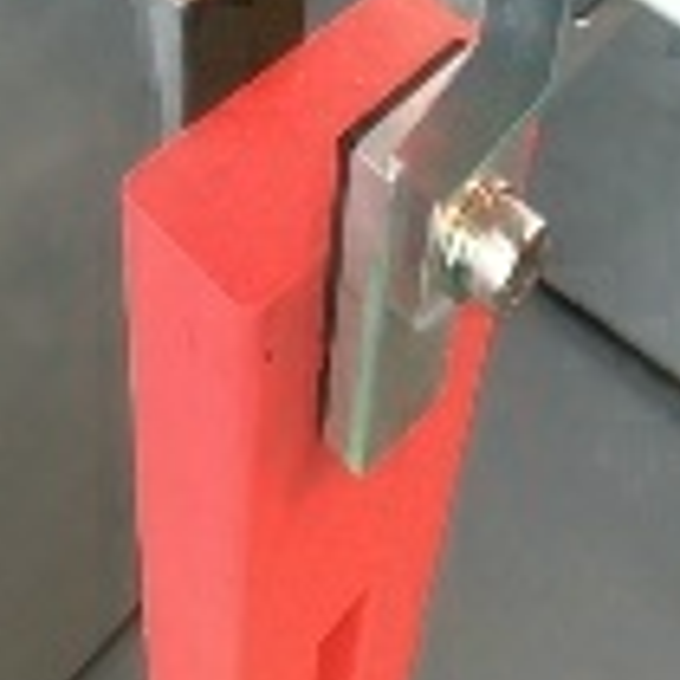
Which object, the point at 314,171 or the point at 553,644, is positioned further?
the point at 553,644

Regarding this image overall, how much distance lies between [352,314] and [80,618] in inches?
12.66

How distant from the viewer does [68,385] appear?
1.374ft

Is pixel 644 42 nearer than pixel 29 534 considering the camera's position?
No

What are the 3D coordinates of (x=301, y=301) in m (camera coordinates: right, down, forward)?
(-0.005, -0.003, 0.127)

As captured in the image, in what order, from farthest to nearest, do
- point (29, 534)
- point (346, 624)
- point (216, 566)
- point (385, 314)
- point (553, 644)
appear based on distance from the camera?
point (553, 644) > point (29, 534) > point (346, 624) > point (216, 566) > point (385, 314)

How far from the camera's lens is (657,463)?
1.672 ft

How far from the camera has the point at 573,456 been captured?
0.509 meters

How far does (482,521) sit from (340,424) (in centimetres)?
35.7

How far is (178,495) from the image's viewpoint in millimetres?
149

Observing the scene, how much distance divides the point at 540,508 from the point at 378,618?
11.65 inches

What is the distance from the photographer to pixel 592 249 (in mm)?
558

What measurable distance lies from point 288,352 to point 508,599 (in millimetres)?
350

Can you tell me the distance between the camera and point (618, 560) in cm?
47.5

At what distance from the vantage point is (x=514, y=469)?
0.502 m

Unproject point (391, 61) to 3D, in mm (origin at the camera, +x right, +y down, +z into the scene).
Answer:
(7, -29, 152)

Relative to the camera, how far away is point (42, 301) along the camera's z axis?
0.415 meters

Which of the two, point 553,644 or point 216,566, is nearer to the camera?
point 216,566

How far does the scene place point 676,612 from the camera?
462 millimetres

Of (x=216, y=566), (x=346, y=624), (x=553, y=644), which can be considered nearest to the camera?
(x=216, y=566)

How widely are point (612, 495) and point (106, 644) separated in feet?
0.801

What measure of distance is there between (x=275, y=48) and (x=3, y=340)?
286 mm

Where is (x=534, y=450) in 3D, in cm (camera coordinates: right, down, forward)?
(9.4, 4.2, 51.0)
